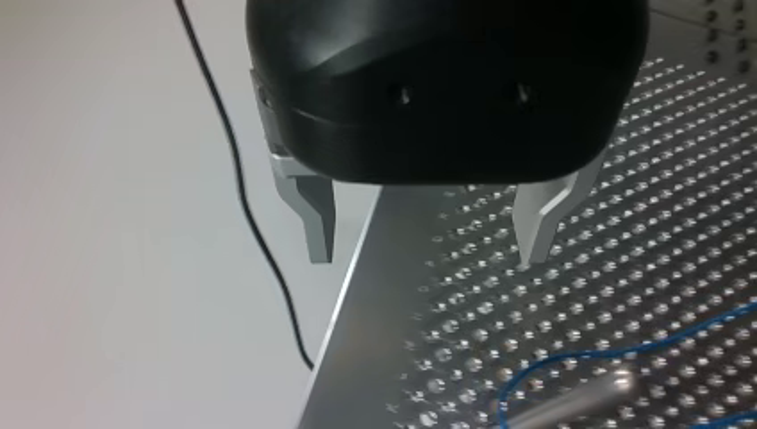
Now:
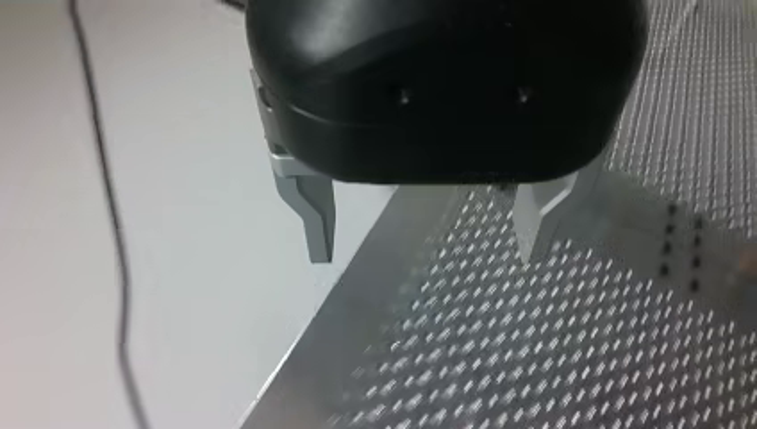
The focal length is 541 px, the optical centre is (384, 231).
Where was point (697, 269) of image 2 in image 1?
[740, 52]
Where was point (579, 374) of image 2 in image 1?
[647, 165]
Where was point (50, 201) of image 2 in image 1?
[104, 86]
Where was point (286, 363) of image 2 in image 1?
[380, 198]
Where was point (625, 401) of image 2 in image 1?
[693, 181]
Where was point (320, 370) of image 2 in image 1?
[413, 199]
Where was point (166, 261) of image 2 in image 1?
[237, 126]
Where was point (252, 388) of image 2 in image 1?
[356, 224]
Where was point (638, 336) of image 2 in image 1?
[695, 123]
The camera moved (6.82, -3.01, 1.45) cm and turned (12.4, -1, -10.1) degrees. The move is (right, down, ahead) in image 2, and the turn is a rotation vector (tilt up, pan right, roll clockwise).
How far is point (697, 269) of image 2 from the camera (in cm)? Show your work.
Match in image 1: (740, 52)
Lens distortion: small
Corrected for the turn = (740, 52) rotated by (-12.4, 1, 10.1) degrees = (756, 236)
Parallax in x = 756 - 697 = 59 px
Pixels from centre = 756 - 384 = 372 px
Depth = (focal length * move right - pixels from centre * move ahead) / parallax = (541 * 6.82 - 372 * 1.45) / 59 = (3689.62 - 539.4) / 59 = 3150.22 / 59 = 53.4 cm
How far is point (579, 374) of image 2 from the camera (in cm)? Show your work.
Match in image 1: (647, 165)
Lens distortion: small
Corrected for the turn = (647, 165) rotated by (-12.4, 1, 10.1) degrees = (658, 331)
Parallax in x = 658 - 579 = 79 px
Pixels from centre = 658 - 384 = 274 px
Depth = (focal length * move right - pixels from centre * move ahead) / parallax = (541 * 6.82 - 274 * 1.45) / 79 = (3689.62 - 397.3) / 79 = 3292.32 / 79 = 41.7 cm
